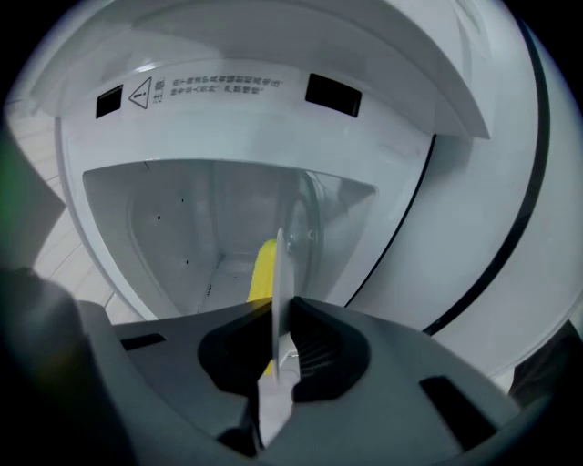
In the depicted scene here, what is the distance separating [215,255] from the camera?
36.0cm

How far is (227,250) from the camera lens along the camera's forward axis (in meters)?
0.397

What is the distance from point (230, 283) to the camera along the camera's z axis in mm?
329
